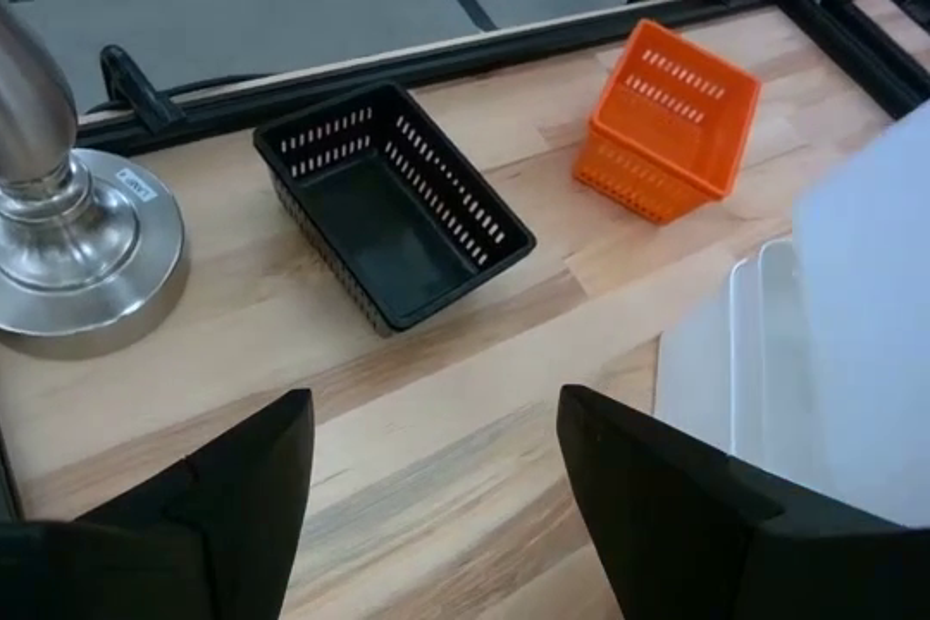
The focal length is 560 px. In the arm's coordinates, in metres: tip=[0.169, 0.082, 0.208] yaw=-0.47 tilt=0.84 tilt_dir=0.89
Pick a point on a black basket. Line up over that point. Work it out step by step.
Black basket: pixel (415, 233)
Spot straight below the gripper: (311, 530)
Offset right in the picture: about 0.063 m
Offset up in the picture: about 0.200 m
Picture right, in the arm's axes = (cos(yaw), sin(yaw)) = (cos(-0.47), sin(-0.47)) = (0.892, -0.453)
Picture up, in the arm's axes = (-sin(yaw), cos(yaw)) = (0.453, 0.892)
Move = offset right * picture right + offset up * picture up = 0.063 * (0.892, -0.453) + 0.200 * (0.453, 0.892) = (0.147, 0.150) m
Goal = tip + move = (0.169, 0.082) + (0.147, 0.150) = (0.316, 0.232) m
Length of the move = sqrt(0.147^2 + 0.150^2) = 0.210 m
Lined up before the move (within 0.02 m)? 0.210 >= 0.02, so no
